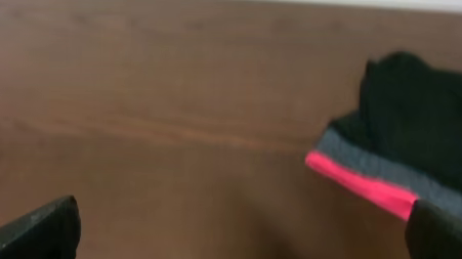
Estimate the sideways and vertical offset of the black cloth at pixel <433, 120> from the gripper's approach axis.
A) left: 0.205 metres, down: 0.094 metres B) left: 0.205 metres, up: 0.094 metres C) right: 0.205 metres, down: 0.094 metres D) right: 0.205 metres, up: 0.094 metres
C
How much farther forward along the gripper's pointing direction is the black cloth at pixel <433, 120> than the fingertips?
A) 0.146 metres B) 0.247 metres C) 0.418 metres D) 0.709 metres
B
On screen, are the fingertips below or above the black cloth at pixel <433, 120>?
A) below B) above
A
